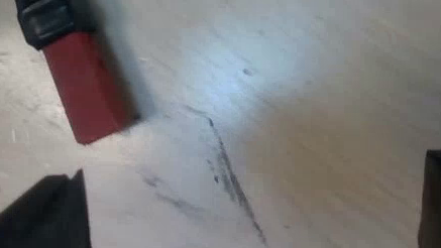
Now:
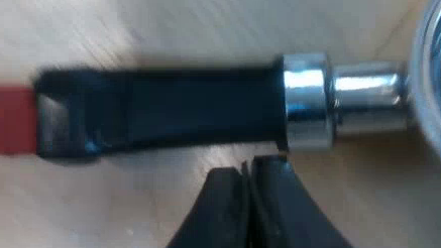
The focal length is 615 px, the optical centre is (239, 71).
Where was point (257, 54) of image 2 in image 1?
out of view
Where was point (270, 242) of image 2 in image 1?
on the gripper
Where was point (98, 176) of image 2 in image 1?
out of view
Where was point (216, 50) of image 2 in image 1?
out of view
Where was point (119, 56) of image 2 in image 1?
out of view
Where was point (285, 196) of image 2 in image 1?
on the gripper
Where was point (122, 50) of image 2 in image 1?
out of view
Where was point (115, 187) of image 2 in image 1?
out of view
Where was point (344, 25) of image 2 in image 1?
out of view
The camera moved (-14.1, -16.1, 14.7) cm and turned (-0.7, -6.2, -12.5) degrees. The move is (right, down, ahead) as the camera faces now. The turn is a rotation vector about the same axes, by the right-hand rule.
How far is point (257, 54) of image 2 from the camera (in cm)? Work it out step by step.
Same point in image 1: out of view, so can't triangulate
Depth by eye ≈ 17.6 cm
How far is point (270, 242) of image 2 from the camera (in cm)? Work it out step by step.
Same point in image 1: it moves with the camera, so can't triangulate
Depth by eye ≈ 8.7 cm
